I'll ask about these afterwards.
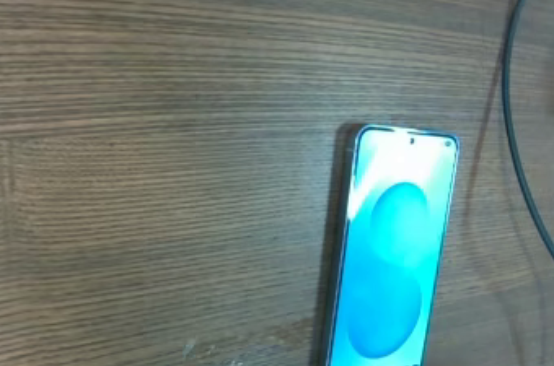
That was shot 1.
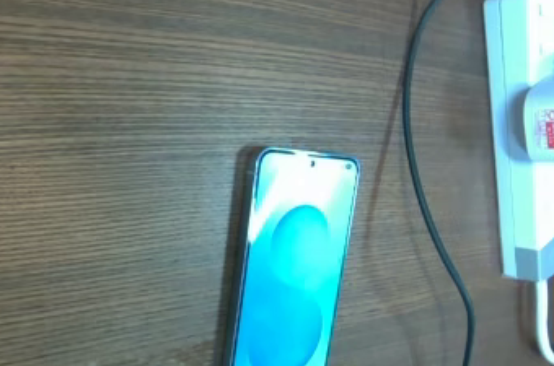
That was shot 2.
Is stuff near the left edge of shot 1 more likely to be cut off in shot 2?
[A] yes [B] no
A
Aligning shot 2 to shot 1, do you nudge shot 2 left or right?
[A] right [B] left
A
